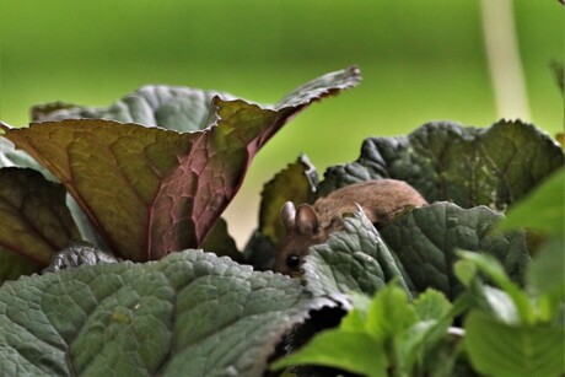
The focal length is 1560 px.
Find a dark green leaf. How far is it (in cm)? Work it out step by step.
Location: (448, 236)
Edge pixels: (386, 242), (525, 246)
Size in pixels = √((525 - 386)² + (246 - 242)²) = 139 px
Real size ≈ 5.8 cm
Distance = focal length × real size / size in pixels = 1560 × 5.8 / 139 = 65.1 cm
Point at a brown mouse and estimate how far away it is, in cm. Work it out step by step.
Location: (332, 216)
Edge pixels: (279, 244), (410, 186)
Size in pixels = √((410 - 279)² + (244 - 186)²) = 143 px
Real size ≈ 7.8 cm
Distance = focal length × real size / size in pixels = 1560 × 7.8 / 143 = 85.1 cm
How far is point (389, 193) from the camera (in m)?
0.81
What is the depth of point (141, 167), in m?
0.70
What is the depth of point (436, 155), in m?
0.81
